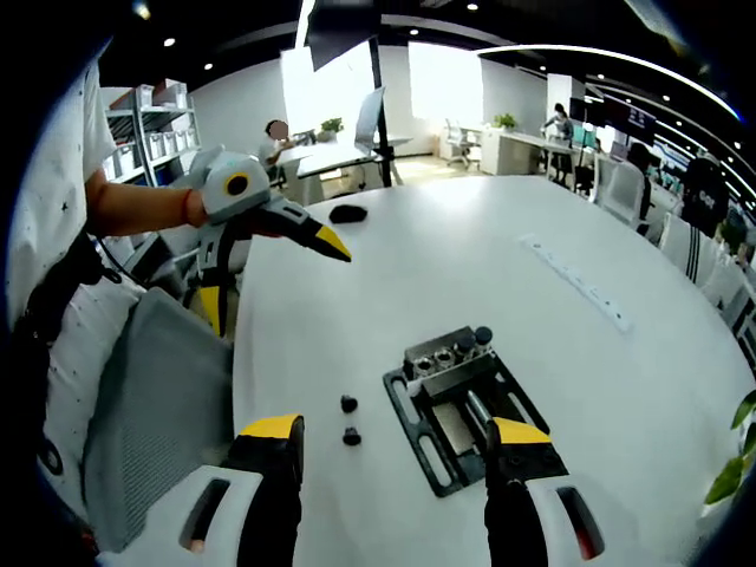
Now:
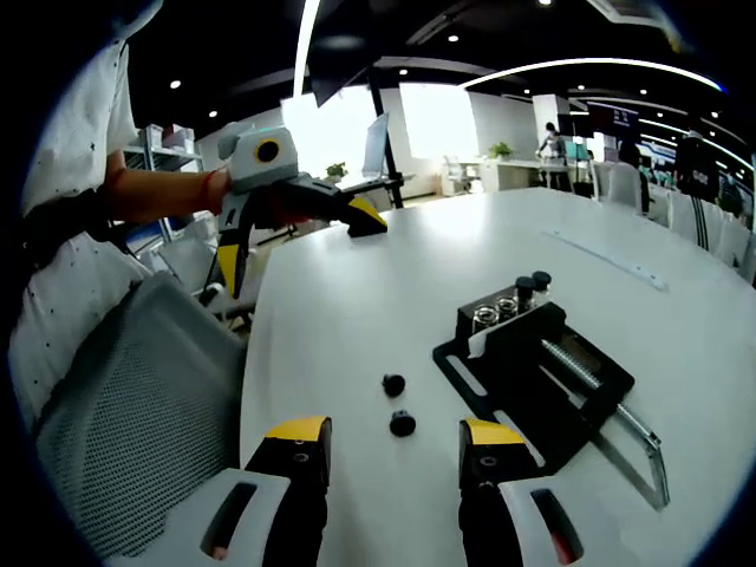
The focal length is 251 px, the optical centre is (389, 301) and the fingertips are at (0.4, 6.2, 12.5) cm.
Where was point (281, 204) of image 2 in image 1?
[255, 226]
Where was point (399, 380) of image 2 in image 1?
[353, 402]
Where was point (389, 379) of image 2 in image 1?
[345, 400]
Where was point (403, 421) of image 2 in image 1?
[351, 437]
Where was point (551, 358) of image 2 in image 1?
[472, 407]
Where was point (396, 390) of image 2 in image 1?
[350, 408]
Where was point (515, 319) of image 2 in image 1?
[449, 370]
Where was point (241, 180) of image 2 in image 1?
[216, 213]
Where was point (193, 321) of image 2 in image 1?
[186, 330]
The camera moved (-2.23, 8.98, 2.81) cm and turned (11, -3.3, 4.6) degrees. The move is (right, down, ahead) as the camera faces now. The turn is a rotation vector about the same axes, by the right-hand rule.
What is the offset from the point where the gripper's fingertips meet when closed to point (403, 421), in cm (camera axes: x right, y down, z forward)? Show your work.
Match in image 1: (351, 437)
Lens distortion: too large to triangulate
Estimated depth ≈ 16.3 cm
Right of the camera ≈ 1.0 cm
Down from the camera ≈ 8.4 cm
From the fingertips = (right, down, depth) - fingertips = (1.0, 8.4, 16.3) - (0.4, 6.2, 12.5) = (0.6, 2.2, 3.8) cm
Would closing now pinch that exact spot? no
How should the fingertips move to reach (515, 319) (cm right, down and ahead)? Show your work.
Match in image 1: (449, 370)
Lens distortion: small
Corrected for the turn = (449, 370) rotated by (-11, 3.3, -4.6) degrees = (478, 421)
Parallax in y = 421 - 319 = 102 px
Pixels from centre = 421 - 301 = 120 px
Depth = (focal length * move down - pixels from centre * move ahead) / parallax = (251 * 8.98 - 120 * 2.81) / 102 = (2253.98 - 337.2) / 102 = 1916.78 / 102 = 18.8 cm
Right of the camera ≈ 10.4 cm
Down from the camera ≈ 1.4 cm
From the fingertips = (right, down, depth) - fingertips = (10.4, 1.4, 18.8) - (0.4, 6.2, 12.5) = (10.0, -4.8, 6.3) cm
Would closing now pinch that exact spot? no
